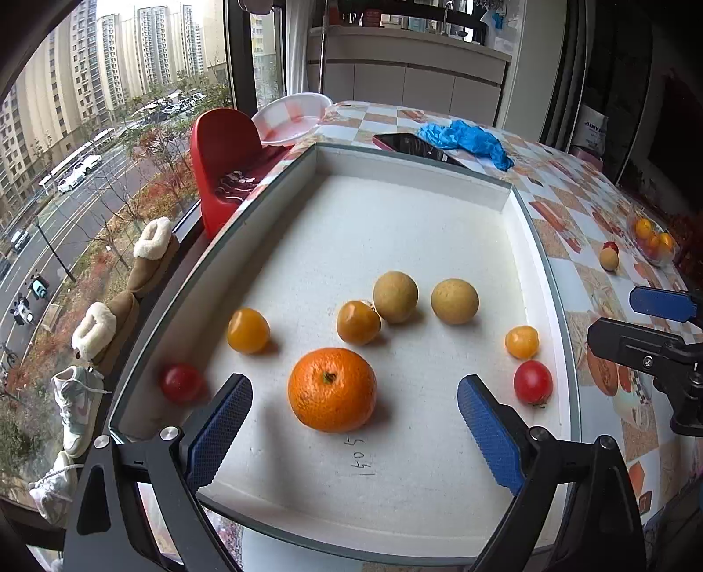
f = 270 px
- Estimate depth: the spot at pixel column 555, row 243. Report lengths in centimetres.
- approx. 22.5 centimetres
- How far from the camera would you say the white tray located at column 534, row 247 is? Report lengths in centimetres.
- approx. 16.8 centimetres
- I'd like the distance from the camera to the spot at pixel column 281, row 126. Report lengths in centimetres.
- approx. 108.5 centimetres
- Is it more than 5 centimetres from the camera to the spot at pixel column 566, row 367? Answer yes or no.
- yes
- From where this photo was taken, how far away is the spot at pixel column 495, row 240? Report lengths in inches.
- approx. 8.3 inches
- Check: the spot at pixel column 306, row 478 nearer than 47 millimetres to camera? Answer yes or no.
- no
